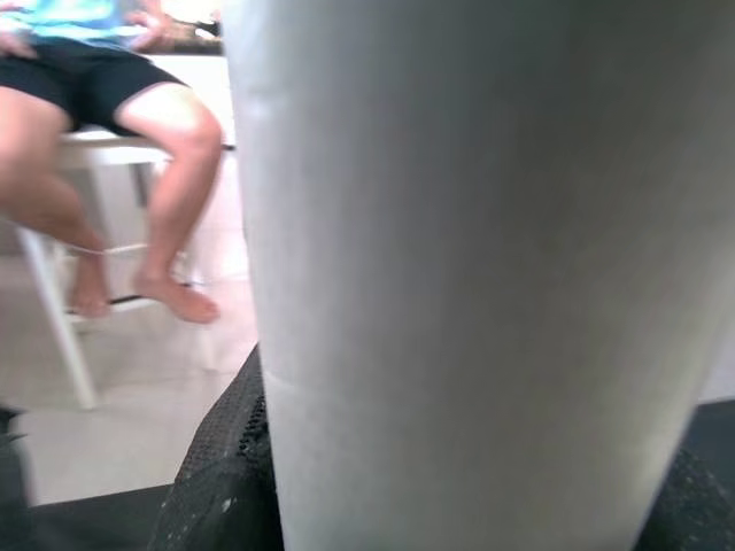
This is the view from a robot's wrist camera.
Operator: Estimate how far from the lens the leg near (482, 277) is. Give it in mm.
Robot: 48 mm
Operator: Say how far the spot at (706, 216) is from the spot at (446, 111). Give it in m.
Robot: 0.03 m
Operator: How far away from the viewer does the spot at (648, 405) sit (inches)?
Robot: 2 in
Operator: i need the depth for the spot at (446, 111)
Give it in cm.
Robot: 4 cm
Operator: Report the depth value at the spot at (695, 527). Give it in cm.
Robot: 6 cm
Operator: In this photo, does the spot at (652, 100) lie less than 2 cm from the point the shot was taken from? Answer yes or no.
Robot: no
